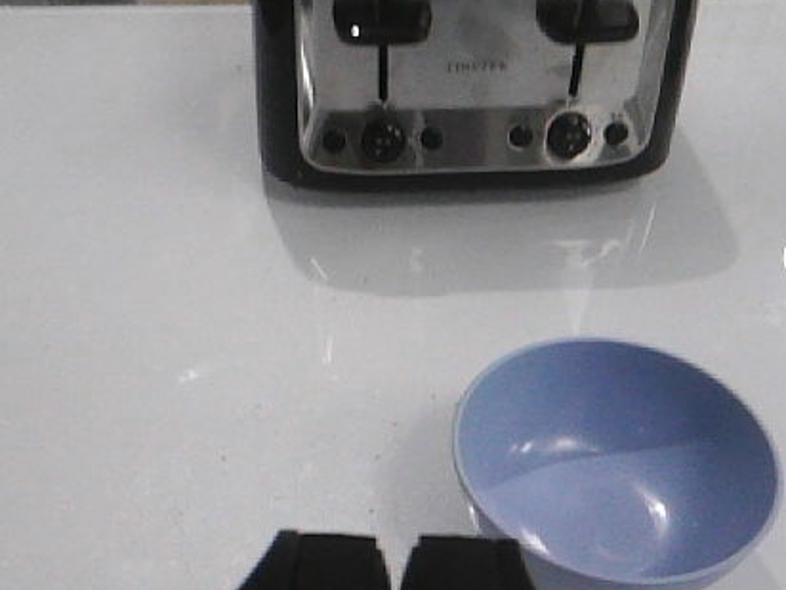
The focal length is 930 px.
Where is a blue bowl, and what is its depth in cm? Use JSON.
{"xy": [611, 457], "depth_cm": 44.8}
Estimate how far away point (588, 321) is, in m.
0.528
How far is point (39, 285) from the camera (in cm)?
54.3
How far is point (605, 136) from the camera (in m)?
0.581
